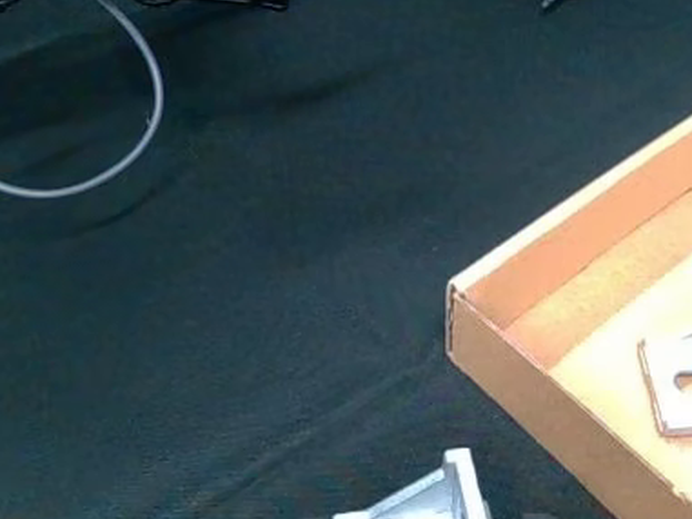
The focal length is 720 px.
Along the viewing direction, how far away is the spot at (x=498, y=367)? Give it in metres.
0.219 m
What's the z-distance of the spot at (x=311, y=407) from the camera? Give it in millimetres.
239 mm
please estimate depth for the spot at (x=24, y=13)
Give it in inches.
16.0 in
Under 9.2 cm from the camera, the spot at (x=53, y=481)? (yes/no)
No
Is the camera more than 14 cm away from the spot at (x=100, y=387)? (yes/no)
Yes
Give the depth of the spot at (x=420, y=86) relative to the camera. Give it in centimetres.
34.8 cm
